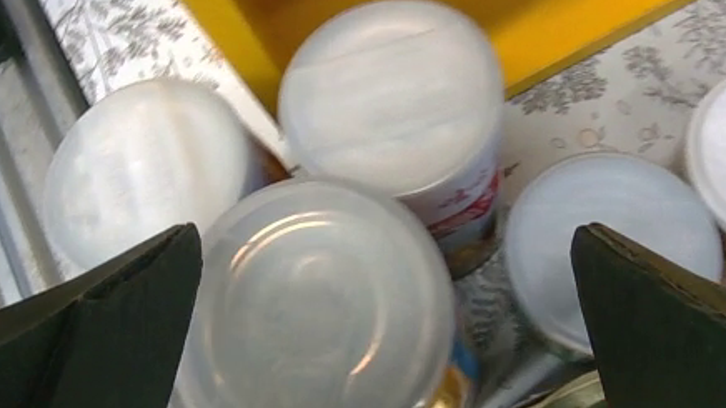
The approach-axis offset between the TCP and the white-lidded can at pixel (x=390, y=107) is 2.0 in.
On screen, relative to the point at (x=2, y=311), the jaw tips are higher.
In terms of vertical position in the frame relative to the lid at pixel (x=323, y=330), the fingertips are further up.
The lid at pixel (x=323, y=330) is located 1.0 in from the end effector's fingertips.
